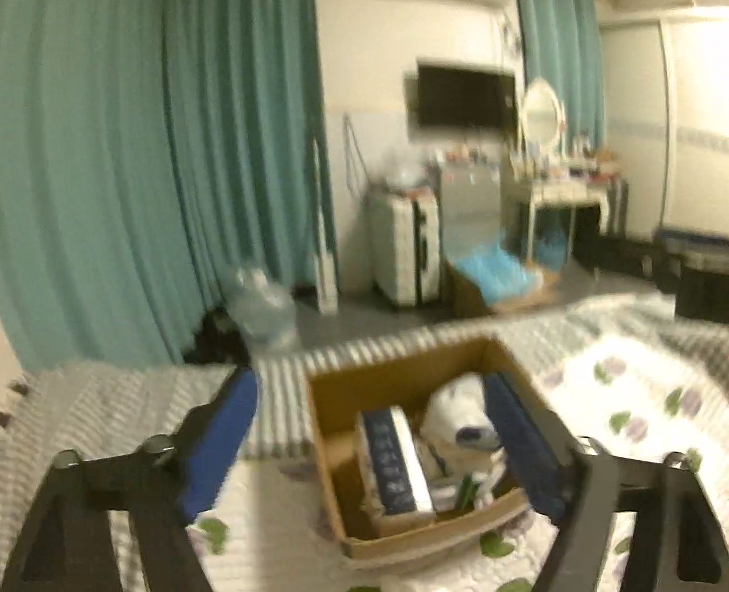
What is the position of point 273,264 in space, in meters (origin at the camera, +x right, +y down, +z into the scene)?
(-0.578, -0.193, 2.193)

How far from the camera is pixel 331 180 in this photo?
2015mm

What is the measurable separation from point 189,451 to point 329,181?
2073 millimetres

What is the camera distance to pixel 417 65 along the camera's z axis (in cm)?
175.2

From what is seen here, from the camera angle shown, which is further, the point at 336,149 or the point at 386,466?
the point at 336,149

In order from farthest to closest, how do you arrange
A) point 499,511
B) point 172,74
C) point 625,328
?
point 172,74, point 625,328, point 499,511

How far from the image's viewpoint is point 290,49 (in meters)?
1.655

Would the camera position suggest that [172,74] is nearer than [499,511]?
No

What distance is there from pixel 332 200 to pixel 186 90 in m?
1.123

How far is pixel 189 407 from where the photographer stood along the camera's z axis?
0.448 meters

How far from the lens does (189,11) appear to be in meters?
1.378

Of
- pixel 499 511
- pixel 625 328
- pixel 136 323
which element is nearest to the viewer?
pixel 499 511

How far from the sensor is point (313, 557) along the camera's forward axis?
27.8 cm

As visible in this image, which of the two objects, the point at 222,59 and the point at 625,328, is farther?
the point at 222,59

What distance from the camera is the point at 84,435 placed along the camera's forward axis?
0.352 meters

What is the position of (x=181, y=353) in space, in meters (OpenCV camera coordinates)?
(-0.901, 0.291, 1.578)

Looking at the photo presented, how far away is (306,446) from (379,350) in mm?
204

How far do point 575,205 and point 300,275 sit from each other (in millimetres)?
2071

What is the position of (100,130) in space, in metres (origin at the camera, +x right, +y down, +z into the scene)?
(-0.947, -0.575, 0.906)

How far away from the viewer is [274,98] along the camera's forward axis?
1783 mm

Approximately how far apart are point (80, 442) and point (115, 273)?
0.904 m

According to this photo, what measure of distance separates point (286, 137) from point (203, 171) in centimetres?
52.4

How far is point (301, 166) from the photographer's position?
1.996m
